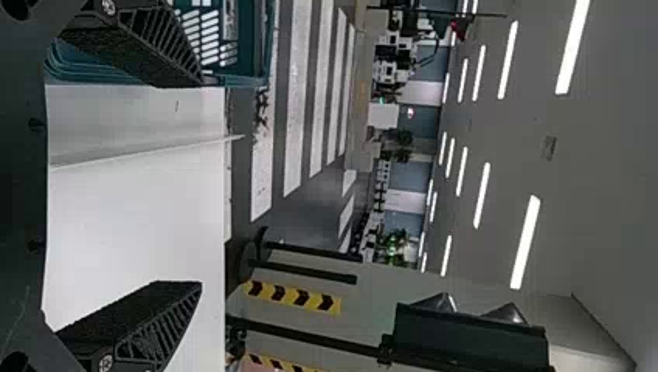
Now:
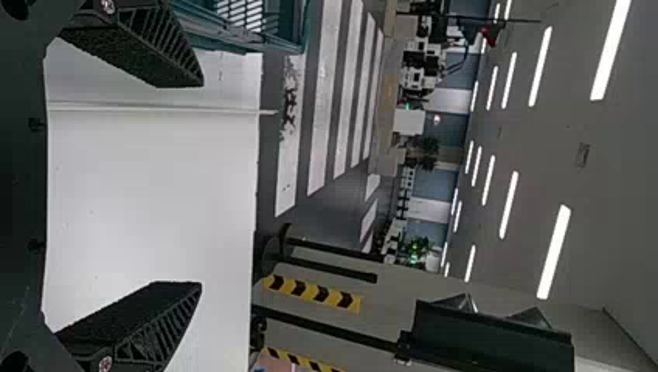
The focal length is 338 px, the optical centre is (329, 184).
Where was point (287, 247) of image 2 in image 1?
[265, 251]
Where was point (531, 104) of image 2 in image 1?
[500, 97]
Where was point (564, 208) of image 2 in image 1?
[533, 198]
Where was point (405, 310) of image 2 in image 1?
[386, 310]
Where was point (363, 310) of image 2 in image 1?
[344, 312]
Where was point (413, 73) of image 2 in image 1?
[386, 67]
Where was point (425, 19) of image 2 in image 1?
[396, 13]
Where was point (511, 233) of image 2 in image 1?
[484, 223]
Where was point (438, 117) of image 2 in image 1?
[411, 109]
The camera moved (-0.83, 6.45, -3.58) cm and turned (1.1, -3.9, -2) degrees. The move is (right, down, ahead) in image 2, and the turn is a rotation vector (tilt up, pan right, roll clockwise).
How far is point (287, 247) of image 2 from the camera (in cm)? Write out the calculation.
In image 1: (265, 251)
Lens distortion: small
With the camera's turn undone = (265, 251) rotated by (-1.1, 3.9, 2) degrees = (286, 255)
Disparity in y = 255 - 247 = 8 px, too small to triangulate
Depth by eye ≈ 308.4 cm
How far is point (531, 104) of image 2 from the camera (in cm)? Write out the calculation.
In image 1: (500, 97)
Lens distortion: small
With the camera's turn undone = (500, 97) rotated by (-1.1, 3.9, 2) degrees = (532, 107)
Disparity in y = 107 - 104 = 3 px, too small to triangulate
Depth by eye ≈ 570.7 cm
